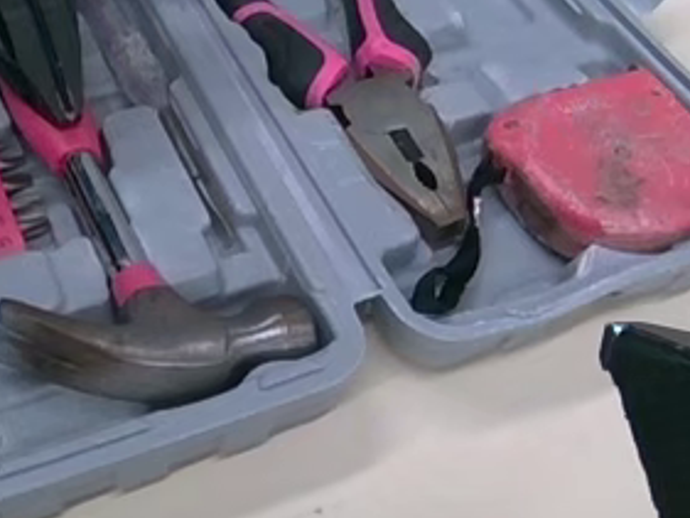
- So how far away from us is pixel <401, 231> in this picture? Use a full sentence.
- Pixel <401, 231> sits 25.6 cm from the camera.
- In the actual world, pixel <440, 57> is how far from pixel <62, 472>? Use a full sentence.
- The Euclidean distance from pixel <440, 57> to pixel <62, 472> measures 17.5 cm.
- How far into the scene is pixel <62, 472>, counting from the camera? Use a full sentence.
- Pixel <62, 472> appears at a camera distance of 20.2 cm.
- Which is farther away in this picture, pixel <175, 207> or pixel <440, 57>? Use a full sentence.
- In terms of distance to the camera, between pixel <175, 207> and pixel <440, 57> the larger belongs to pixel <440, 57>.
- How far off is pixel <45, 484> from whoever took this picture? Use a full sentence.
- The estimated depth of pixel <45, 484> from the camera is 20.0 cm.
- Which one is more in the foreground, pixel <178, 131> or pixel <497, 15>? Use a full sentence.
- Measured from the camera, the closer of pixel <178, 131> and pixel <497, 15> is pixel <178, 131>.
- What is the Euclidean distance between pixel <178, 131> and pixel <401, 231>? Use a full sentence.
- The estimated distance from pixel <401, 231> to pixel <178, 131> is 7.0 cm.
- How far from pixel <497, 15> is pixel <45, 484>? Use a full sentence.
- The 3D distance between pixel <45, 484> and pixel <497, 15> comes to 20.8 cm.
